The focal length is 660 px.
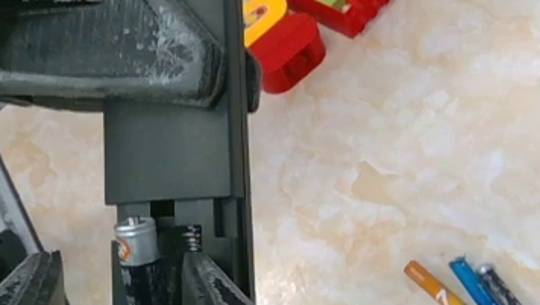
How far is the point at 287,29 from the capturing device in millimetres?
541

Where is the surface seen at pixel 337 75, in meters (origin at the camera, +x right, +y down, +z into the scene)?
(0.050, -0.061, 0.545)

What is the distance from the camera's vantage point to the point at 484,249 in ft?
1.463

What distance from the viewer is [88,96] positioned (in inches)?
6.14

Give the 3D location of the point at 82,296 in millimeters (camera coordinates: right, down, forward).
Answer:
(-151, 117, 512)

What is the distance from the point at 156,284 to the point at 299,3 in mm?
452

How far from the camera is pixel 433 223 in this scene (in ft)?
1.521

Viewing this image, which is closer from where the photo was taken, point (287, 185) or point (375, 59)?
point (287, 185)

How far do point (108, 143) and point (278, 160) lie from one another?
362 mm

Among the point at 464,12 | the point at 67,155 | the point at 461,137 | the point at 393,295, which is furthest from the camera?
the point at 67,155

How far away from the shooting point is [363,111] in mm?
522

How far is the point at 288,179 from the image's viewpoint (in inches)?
20.11

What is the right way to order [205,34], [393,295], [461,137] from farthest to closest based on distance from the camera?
[461,137] > [393,295] > [205,34]

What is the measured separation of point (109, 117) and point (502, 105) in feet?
1.257

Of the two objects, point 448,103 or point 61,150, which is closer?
point 448,103

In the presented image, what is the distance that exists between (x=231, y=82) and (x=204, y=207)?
29 mm

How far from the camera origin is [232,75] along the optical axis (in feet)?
0.502

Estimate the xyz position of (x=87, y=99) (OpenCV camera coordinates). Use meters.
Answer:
(-0.048, -0.014, 0.168)

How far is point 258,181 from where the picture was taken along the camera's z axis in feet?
1.701

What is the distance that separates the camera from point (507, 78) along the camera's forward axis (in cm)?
50.1

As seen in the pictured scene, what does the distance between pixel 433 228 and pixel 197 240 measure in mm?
336

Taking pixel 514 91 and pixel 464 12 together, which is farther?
pixel 464 12

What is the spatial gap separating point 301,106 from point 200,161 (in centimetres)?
39.3
